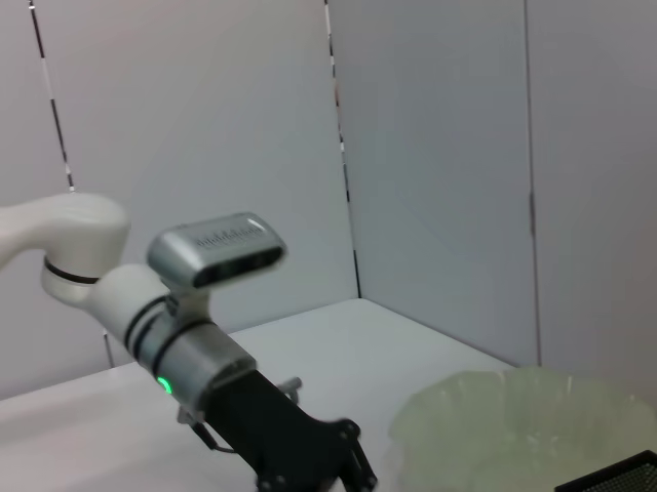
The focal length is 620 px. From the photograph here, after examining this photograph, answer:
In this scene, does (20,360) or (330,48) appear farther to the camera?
(330,48)

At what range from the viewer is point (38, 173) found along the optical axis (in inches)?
31.66

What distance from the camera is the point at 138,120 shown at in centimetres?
85.2

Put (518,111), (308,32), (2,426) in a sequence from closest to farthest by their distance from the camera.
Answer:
(518,111) → (2,426) → (308,32)

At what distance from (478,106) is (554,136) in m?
0.112

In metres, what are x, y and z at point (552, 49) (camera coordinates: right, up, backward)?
(0.206, 0.188, -0.595)

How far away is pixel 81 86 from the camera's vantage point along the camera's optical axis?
0.813m

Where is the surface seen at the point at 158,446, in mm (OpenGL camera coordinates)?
(-185, -209, -657)

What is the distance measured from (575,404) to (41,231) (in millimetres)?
487

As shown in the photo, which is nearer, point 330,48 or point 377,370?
point 377,370

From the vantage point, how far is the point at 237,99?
907mm

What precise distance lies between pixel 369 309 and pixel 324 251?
0.119m

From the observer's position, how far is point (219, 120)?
0.900m

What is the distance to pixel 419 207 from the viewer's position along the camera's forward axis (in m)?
0.847

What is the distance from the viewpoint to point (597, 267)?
0.605 metres

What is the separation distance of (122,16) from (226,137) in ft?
0.672

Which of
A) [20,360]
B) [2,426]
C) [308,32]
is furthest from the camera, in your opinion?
[308,32]

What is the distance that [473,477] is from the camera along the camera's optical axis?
538 millimetres

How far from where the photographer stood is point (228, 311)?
3.156 ft

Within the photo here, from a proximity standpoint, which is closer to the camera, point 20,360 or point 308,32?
point 20,360

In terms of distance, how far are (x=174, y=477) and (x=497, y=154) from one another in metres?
0.473

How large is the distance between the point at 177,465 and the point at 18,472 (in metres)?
0.168

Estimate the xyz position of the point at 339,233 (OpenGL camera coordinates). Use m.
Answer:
(0.006, 0.024, -1.023)
